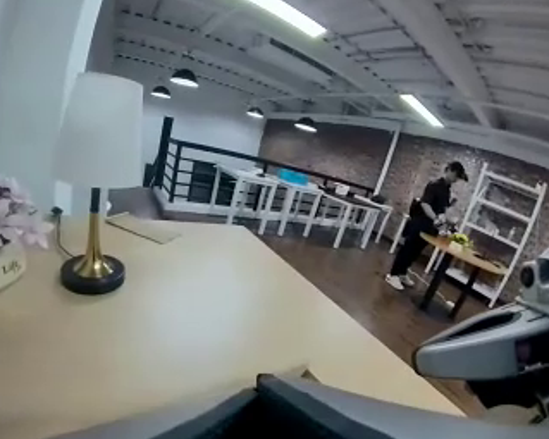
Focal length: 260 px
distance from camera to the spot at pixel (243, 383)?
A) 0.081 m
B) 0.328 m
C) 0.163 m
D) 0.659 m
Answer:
B
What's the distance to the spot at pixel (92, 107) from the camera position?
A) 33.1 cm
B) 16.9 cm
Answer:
A
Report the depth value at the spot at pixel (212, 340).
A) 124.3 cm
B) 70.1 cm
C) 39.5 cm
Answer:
C
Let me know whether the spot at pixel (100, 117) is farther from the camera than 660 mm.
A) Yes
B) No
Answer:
B
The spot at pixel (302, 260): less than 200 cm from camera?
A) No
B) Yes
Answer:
A
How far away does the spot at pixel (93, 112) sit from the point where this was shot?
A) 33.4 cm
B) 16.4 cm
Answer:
A
